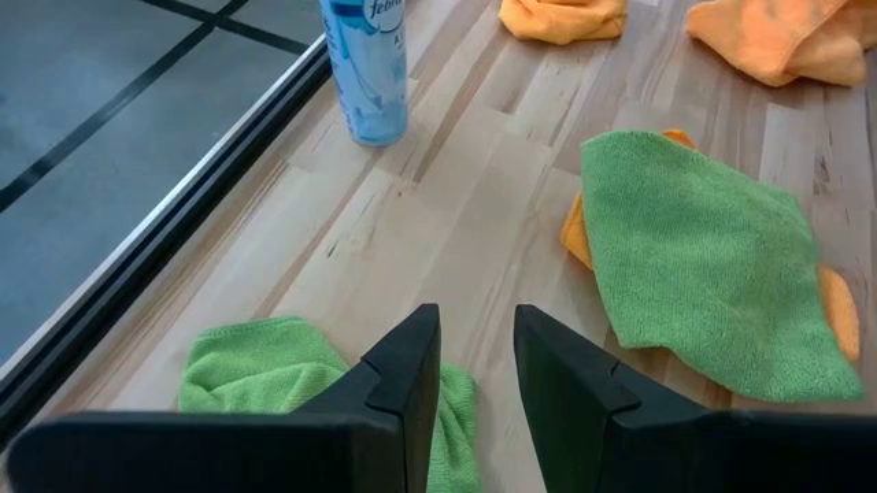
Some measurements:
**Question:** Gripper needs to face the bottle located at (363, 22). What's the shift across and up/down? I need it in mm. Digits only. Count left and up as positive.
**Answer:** 63, 98

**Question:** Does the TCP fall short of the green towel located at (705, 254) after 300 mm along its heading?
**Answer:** no

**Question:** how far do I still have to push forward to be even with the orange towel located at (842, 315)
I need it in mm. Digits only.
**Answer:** 177

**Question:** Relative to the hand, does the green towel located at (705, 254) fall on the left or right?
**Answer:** right

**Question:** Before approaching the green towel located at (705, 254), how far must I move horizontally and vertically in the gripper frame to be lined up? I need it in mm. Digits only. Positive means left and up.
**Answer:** -161, -45

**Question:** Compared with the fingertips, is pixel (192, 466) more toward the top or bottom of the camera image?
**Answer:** bottom

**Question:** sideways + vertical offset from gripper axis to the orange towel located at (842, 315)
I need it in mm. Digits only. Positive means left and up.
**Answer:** -269, -92

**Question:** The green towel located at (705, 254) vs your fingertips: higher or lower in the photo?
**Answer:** higher

